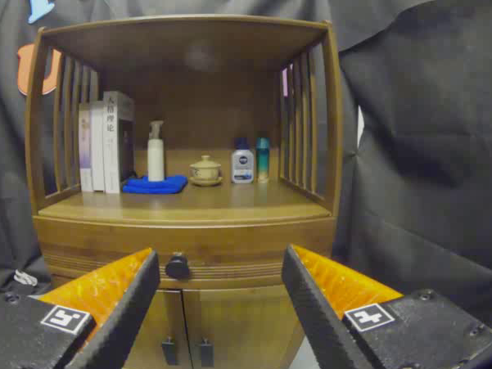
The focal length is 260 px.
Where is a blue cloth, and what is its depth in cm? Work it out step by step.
Pixel: (139, 186)
Edge pixels: (125, 184), (185, 184)
Span in pixels = 185 - 125 = 60 px
Actual span ≈ 14.7 cm
Distance from the camera = focal length · actual span / span in pixels = 260 · 14.7 / 60 = 63.7 cm
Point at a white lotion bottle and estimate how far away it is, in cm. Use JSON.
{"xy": [154, 150], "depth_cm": 69.8}
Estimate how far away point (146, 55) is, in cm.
58.3
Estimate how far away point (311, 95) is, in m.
0.507
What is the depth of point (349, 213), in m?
0.995
